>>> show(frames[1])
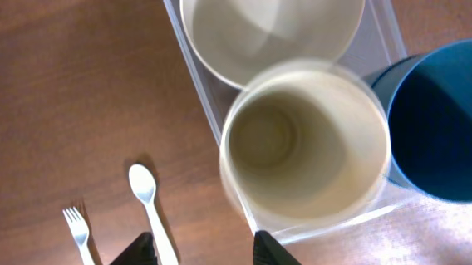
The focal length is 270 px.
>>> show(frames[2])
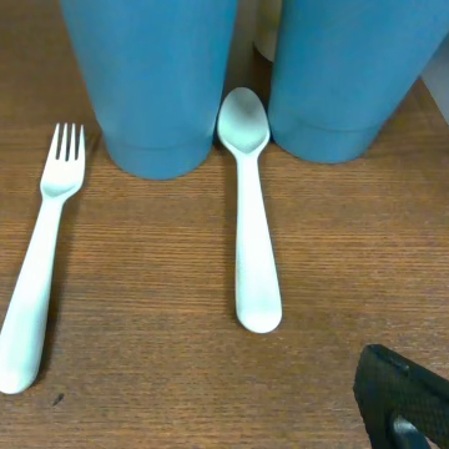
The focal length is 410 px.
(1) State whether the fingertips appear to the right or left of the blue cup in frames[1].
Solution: left
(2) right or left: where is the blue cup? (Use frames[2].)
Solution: left
